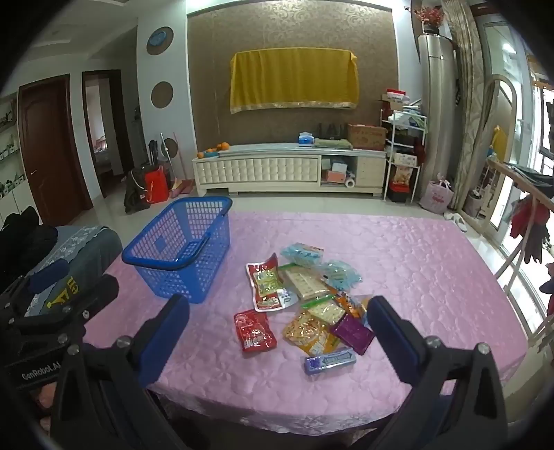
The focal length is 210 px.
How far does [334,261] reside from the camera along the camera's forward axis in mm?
383

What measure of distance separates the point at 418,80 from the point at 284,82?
111.5 centimetres

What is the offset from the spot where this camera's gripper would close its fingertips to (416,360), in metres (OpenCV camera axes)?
(0.049, 0.009, -0.074)

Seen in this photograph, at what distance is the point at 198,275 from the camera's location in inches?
12.41

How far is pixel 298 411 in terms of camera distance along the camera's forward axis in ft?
0.639

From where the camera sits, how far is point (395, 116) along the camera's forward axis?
3.732 ft

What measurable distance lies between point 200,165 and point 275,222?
1210 mm

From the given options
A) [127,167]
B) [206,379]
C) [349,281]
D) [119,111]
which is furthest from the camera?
[127,167]

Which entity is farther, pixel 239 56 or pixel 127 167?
pixel 127 167

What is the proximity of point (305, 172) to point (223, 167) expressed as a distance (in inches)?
23.60

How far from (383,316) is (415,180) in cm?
169.9

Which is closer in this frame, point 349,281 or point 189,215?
point 349,281

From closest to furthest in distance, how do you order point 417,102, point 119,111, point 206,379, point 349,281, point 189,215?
point 206,379 < point 349,281 < point 189,215 < point 417,102 < point 119,111

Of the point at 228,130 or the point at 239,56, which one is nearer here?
the point at 239,56

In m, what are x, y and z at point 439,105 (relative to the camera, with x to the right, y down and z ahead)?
(1.166, -0.944, 0.981)

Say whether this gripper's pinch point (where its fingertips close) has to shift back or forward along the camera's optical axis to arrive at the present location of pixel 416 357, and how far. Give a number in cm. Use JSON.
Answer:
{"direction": "back", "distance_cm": 7.3}

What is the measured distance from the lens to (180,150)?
1.688 meters

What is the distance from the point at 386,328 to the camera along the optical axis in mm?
81

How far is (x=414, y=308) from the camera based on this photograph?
0.304 meters

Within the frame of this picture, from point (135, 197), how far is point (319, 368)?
1.823 m

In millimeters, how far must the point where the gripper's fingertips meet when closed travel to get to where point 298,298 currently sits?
236

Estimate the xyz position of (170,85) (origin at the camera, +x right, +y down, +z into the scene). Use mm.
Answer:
(-944, -1323, 1358)

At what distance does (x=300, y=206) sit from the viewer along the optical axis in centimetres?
144.8

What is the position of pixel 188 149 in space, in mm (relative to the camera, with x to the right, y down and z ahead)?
(-805, -775, 1687)

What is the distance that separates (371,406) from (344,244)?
0.351 m

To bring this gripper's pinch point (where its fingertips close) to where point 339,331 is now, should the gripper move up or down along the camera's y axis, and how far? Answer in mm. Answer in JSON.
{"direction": "down", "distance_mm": 100}

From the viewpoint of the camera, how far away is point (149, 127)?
155.3 cm
